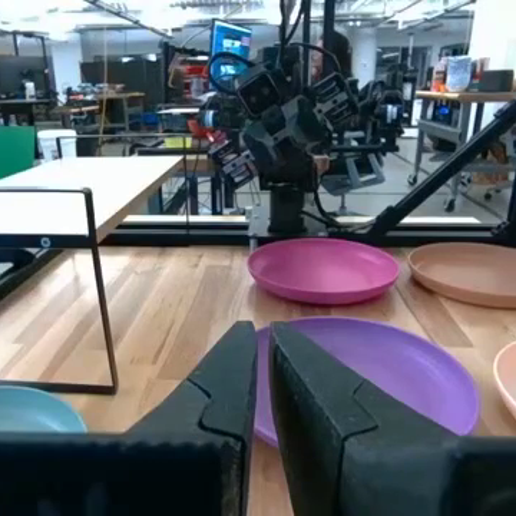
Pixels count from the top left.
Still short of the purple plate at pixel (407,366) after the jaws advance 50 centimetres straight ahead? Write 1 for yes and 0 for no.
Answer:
0
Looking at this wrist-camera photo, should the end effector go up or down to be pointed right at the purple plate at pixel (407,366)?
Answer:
down
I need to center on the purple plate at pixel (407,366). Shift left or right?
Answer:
right
